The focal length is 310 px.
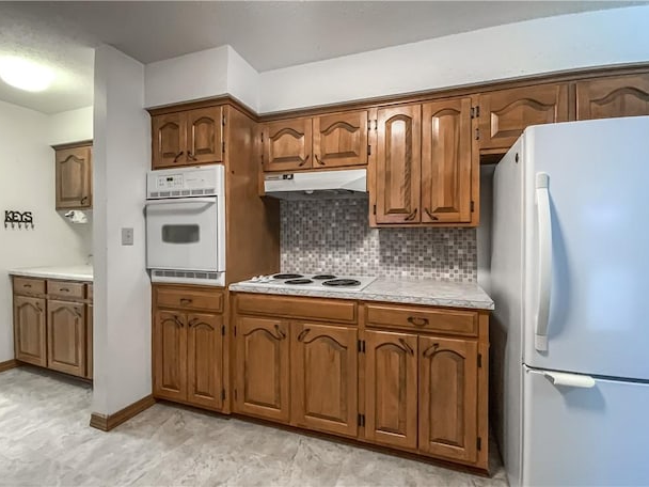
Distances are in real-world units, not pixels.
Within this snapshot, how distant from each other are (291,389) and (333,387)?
275 mm

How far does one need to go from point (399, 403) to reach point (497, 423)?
68cm

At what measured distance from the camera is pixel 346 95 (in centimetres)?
209

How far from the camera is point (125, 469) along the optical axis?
1.66m

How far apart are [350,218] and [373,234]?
0.22 metres

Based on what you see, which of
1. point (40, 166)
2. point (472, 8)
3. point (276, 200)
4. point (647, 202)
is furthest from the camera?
point (40, 166)

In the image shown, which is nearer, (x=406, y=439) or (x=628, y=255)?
(x=628, y=255)

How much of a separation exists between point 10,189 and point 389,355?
3702mm

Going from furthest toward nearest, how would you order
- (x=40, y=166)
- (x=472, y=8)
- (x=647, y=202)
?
(x=40, y=166)
(x=472, y=8)
(x=647, y=202)

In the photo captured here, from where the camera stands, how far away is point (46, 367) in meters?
2.79

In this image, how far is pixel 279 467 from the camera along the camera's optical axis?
167 centimetres

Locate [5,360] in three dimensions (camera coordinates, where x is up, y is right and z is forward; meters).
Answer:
(-1.08, -2.94, 2.93)

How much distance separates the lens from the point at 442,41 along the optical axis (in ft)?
6.23

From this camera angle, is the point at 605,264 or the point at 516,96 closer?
the point at 605,264

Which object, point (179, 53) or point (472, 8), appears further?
point (179, 53)

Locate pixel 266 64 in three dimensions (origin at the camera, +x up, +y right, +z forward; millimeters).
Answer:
(1276, -412, 2225)

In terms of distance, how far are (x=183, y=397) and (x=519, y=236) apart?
2.32 metres

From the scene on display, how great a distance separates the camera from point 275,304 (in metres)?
1.96

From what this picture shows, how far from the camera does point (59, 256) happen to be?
3.31 meters

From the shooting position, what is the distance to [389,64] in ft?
6.58

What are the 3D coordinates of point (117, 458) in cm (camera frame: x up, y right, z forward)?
(-119, -114, 174)

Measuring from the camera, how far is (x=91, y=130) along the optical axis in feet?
10.1

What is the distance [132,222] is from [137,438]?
4.53ft
